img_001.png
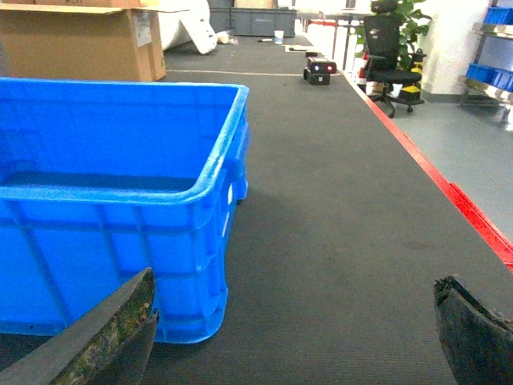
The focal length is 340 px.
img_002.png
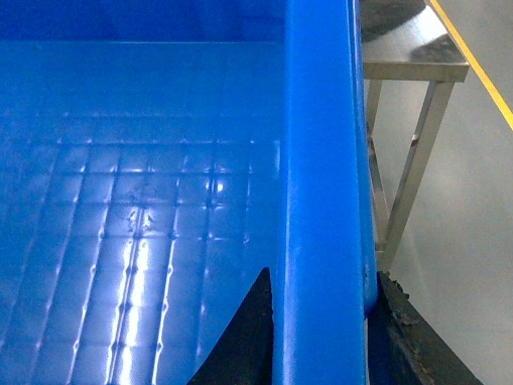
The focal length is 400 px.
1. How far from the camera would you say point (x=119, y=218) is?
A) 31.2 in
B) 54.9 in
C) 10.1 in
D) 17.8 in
C
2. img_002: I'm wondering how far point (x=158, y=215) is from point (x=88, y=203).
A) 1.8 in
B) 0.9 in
A
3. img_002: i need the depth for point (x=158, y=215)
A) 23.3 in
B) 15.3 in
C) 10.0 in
C
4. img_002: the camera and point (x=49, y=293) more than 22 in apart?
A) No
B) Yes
A
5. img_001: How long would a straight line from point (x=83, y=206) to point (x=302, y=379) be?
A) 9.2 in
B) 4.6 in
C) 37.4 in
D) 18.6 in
A
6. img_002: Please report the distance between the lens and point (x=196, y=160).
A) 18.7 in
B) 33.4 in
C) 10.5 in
C
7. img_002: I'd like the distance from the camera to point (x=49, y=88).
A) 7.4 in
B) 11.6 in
B
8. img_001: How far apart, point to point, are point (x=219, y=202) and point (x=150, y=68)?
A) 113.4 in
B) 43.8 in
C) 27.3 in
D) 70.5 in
B
